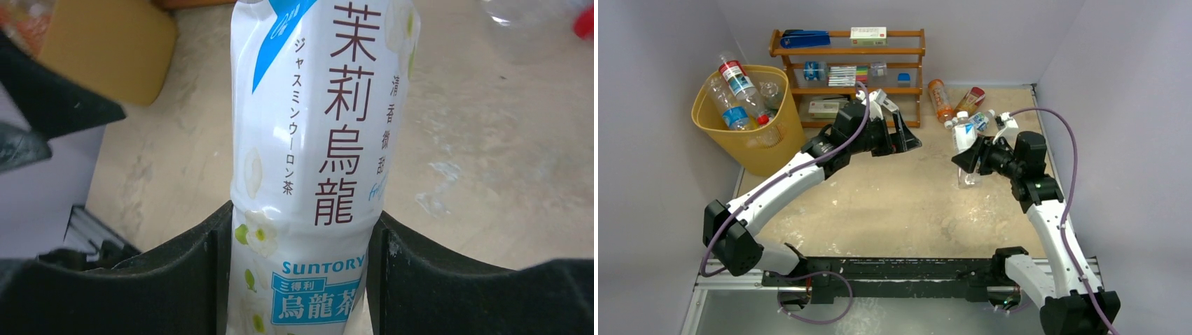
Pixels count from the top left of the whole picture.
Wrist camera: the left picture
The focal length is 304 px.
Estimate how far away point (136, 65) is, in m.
0.555
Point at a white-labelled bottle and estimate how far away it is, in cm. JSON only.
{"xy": [309, 154], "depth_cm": 8.0}
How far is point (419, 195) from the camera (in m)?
0.323
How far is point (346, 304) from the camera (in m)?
0.101
